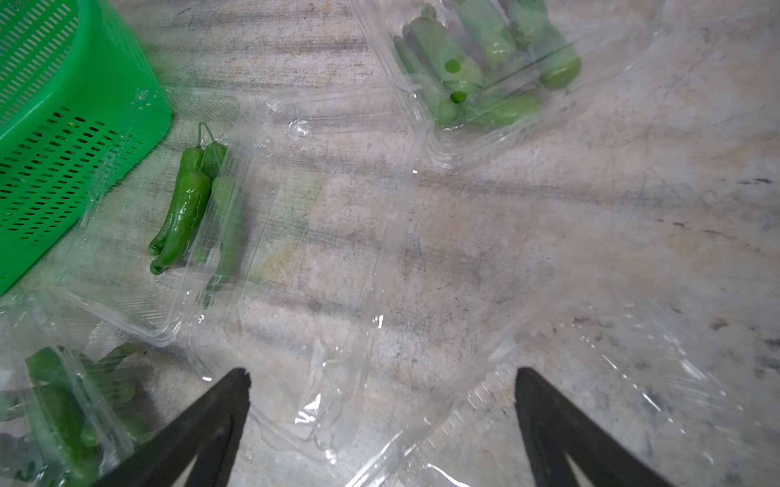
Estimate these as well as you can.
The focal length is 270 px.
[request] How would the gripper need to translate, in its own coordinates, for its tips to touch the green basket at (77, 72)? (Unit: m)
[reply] 0.235 m to the left, 0.098 m up, 0.173 m forward.
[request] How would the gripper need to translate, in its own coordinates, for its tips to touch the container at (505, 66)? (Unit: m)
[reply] 0.077 m to the right, 0.099 m up, 0.135 m forward.
